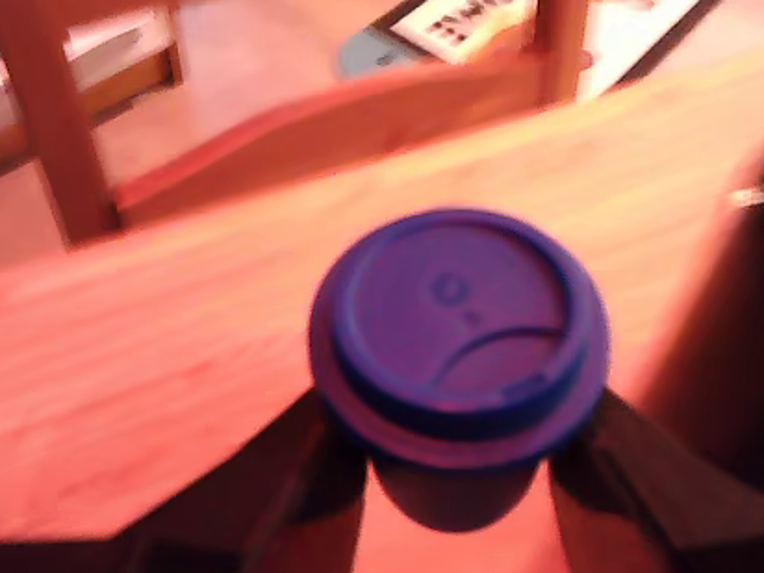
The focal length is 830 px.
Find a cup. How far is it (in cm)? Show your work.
Position in the image: (460, 342)
Edge pixels: (350, 432), (585, 273)
Span in pixels = √((585 - 350)² + (432 - 273)²) = 284 px
Physical span ≈ 3.3 cm
Distance from the camera = focal length × physical span / span in pixels = 830 × 3.3 / 284 = 9.6 cm
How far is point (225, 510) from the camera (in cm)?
8.2
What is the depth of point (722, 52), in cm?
155.5
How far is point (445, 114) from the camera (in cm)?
51.0
